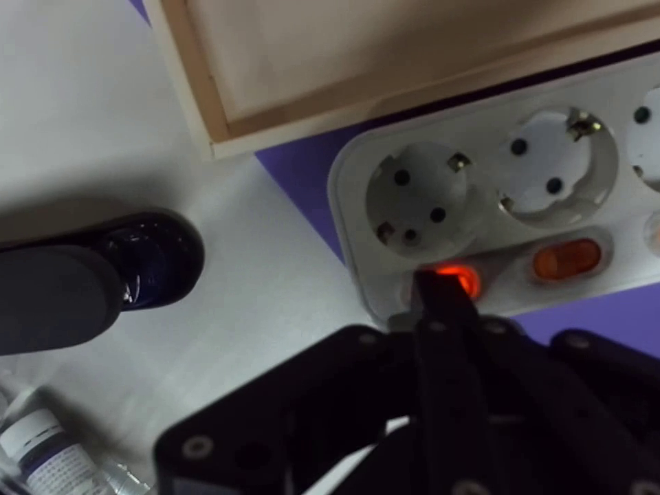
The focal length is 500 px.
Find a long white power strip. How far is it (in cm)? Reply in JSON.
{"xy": [627, 207], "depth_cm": 16.3}
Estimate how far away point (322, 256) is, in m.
0.212
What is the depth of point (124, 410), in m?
0.231
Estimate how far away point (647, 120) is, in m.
0.173
